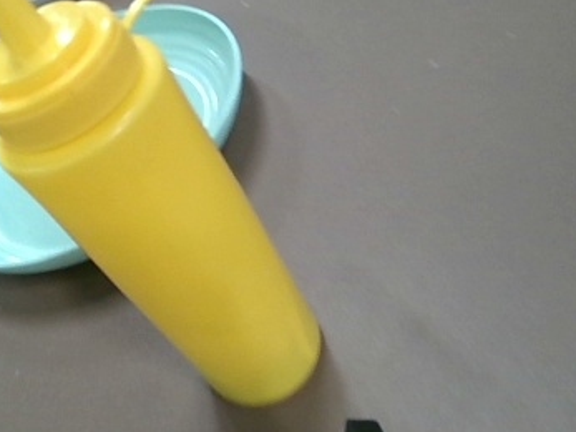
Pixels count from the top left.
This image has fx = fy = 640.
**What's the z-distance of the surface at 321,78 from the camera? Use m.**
0.340 meters.

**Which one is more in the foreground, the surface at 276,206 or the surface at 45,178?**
The surface at 45,178.

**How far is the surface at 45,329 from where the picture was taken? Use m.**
0.290 meters.

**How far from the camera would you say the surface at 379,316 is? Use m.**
0.244 meters.

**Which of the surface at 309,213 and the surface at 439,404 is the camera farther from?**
The surface at 309,213.

